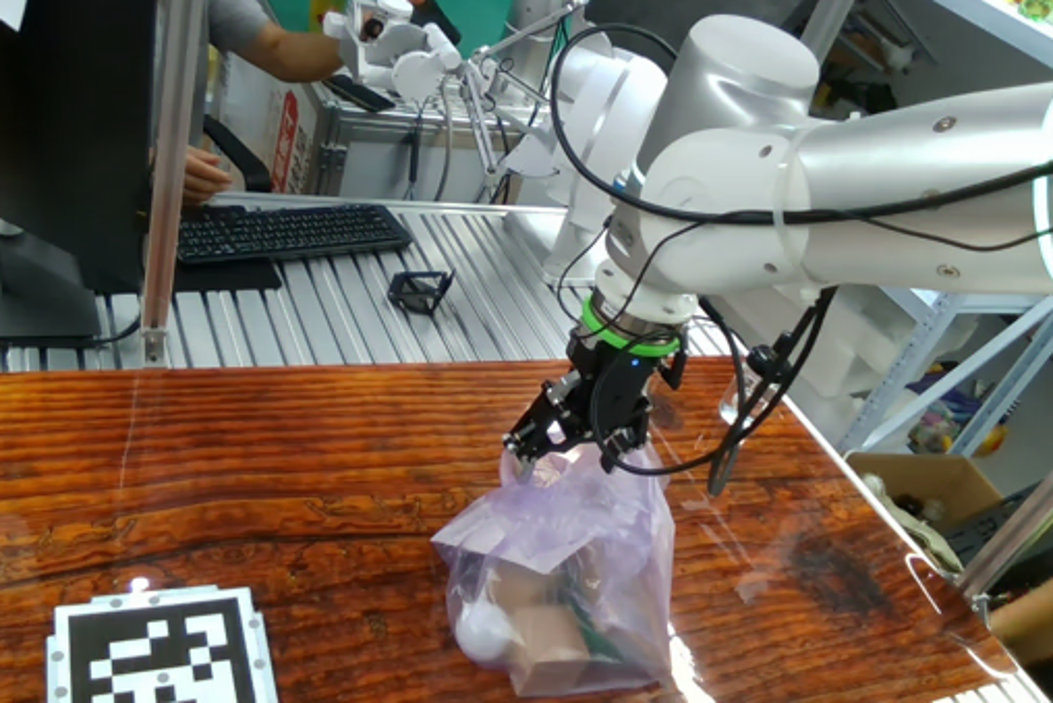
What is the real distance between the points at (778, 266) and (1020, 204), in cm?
13.3
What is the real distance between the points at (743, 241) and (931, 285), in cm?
10.0
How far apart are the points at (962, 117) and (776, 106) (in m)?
0.172
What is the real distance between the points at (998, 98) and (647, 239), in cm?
20.7
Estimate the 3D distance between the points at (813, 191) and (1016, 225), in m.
0.101
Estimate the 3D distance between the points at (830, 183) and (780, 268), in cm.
5.8
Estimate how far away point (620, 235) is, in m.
0.745
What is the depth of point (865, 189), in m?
0.466
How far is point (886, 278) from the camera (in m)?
0.486
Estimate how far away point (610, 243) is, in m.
0.759
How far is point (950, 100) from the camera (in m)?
0.459
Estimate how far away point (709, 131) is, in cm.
54.8
